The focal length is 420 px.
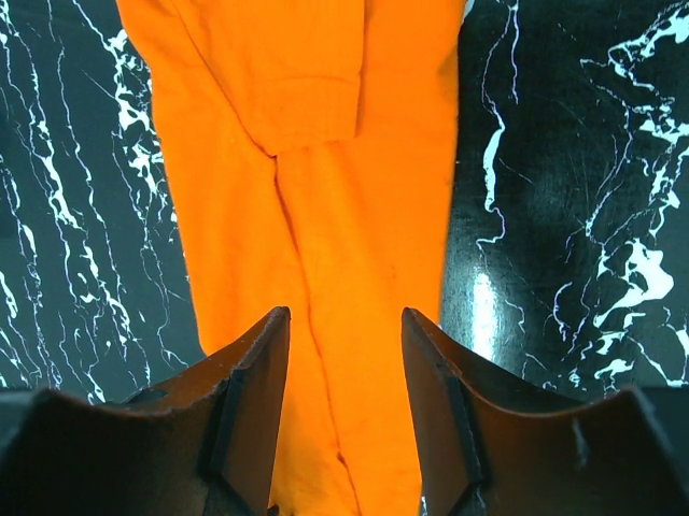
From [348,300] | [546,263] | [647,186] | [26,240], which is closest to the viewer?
[647,186]

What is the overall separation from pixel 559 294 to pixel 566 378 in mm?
61

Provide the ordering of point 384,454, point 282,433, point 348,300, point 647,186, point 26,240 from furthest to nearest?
1. point 26,240
2. point 282,433
3. point 384,454
4. point 348,300
5. point 647,186

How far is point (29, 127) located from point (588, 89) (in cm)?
41.5

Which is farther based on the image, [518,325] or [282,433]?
[282,433]

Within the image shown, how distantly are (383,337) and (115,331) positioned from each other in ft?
0.861

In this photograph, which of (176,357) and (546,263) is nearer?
(546,263)

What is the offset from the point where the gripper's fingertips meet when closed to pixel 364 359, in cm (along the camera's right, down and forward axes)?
(1.3, 5.2, 16.2)

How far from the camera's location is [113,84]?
1.020ft

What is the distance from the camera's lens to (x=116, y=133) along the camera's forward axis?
12.76 inches

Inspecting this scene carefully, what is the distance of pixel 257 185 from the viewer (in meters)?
0.286

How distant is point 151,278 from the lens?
36.0 cm

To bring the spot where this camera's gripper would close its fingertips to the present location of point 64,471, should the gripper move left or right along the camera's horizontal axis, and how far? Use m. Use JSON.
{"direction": "left", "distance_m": 0.024}

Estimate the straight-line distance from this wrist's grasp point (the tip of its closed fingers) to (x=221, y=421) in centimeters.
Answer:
8.0

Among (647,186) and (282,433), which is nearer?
(647,186)

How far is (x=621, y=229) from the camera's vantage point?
241mm

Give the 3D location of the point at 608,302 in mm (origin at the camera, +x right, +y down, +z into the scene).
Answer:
(159, 25, 256)

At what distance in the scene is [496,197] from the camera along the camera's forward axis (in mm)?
256

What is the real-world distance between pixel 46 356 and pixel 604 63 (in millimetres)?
542

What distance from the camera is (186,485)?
0.061 meters

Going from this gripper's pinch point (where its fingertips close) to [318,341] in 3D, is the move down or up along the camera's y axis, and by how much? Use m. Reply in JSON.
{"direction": "down", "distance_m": 0.040}

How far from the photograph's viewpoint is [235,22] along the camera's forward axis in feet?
0.852

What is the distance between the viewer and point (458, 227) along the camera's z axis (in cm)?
26.9

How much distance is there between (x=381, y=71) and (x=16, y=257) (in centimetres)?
39.0

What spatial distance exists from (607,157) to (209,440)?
250 millimetres

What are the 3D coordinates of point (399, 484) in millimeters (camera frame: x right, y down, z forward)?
(41, 180, 339)

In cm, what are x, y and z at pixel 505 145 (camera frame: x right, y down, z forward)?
(9.2, -6.9, 24.6)
